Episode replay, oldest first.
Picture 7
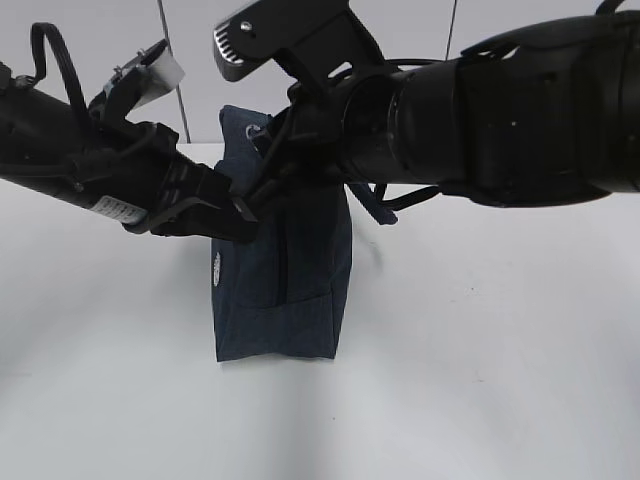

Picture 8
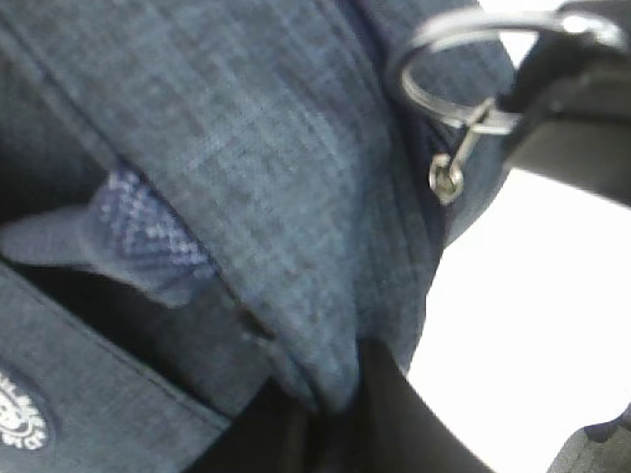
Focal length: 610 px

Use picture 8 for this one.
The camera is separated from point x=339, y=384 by 96 mm.
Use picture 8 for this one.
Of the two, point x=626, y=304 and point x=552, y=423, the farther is point x=626, y=304.
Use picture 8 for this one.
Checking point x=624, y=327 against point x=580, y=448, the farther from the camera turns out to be point x=580, y=448.
